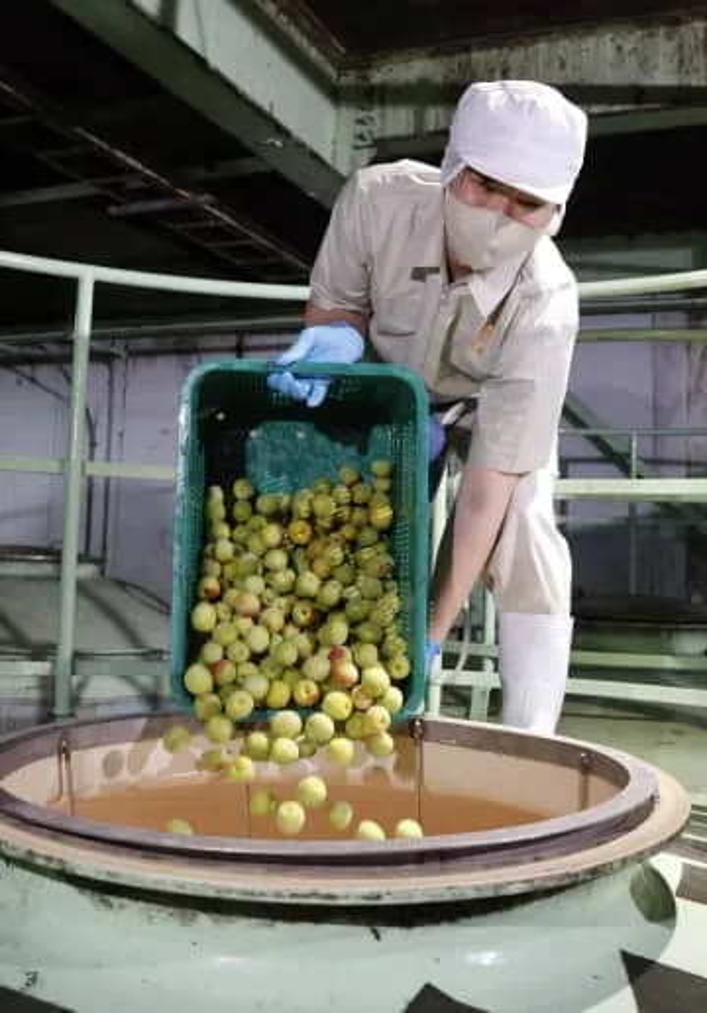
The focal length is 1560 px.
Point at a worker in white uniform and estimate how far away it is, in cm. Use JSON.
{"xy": [476, 352], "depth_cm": 270.1}
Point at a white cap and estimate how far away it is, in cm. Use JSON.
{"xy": [517, 138], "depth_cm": 241.1}
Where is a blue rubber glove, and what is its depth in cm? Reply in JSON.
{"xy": [317, 352], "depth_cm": 266.3}
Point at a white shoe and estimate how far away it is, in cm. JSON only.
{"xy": [533, 668], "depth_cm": 277.4}
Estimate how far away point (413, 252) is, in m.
2.716
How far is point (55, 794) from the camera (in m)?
2.406
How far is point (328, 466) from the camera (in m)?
2.721
